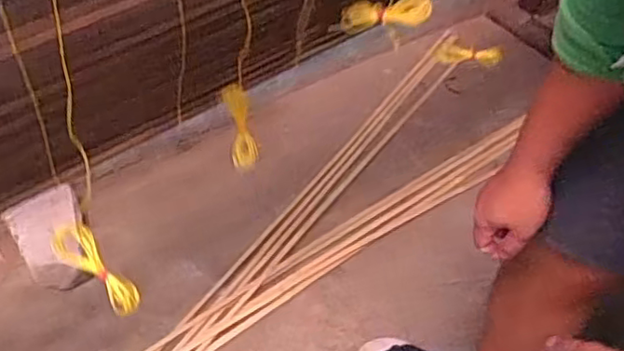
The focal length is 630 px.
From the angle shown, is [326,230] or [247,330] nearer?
[247,330]

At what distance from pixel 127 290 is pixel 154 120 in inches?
9.32

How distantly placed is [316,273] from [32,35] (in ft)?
2.708

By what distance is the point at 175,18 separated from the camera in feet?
1.952

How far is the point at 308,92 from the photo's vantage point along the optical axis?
1583mm

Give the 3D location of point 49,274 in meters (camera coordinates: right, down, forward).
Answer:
(-0.484, 0.182, 1.119)

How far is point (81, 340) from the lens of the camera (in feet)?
3.549

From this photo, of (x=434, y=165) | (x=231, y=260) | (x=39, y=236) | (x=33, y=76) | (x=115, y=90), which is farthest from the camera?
(x=434, y=165)

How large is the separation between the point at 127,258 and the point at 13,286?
21.2 cm

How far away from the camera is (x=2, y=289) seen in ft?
3.659

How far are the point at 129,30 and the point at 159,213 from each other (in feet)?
2.464

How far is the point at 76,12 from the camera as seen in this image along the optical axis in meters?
0.513

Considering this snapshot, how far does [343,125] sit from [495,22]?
622 mm

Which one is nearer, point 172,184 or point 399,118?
point 172,184

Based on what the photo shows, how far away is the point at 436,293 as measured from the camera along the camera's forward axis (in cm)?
124.5

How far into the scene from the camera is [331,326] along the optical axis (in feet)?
3.867

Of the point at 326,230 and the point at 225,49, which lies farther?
the point at 326,230

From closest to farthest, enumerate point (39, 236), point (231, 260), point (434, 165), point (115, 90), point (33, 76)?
point (33, 76)
point (115, 90)
point (39, 236)
point (231, 260)
point (434, 165)

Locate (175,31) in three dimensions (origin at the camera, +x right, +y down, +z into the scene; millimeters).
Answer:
(-132, -139, 604)

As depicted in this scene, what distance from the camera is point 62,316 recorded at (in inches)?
43.43

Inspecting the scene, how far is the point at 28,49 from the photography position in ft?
1.628

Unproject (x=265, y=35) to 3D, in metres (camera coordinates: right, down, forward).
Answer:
(-0.052, -0.156, 0.709)

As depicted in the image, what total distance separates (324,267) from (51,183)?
68.8 centimetres
